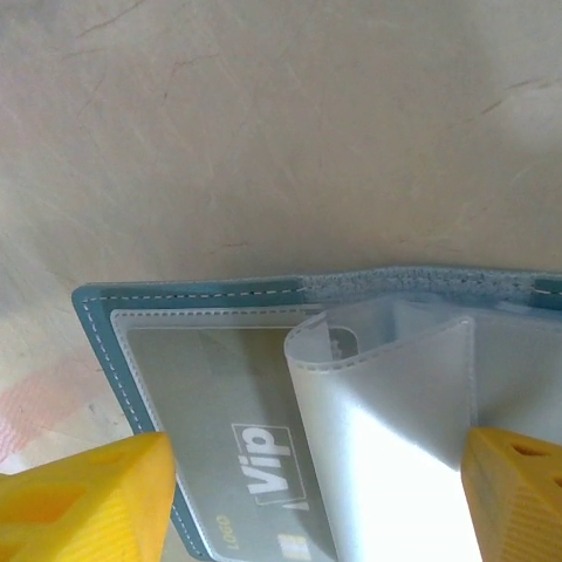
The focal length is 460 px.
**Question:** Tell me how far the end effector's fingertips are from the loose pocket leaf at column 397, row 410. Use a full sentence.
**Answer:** The gap from the gripper tips to the loose pocket leaf at column 397, row 410 is around 2.1 cm.

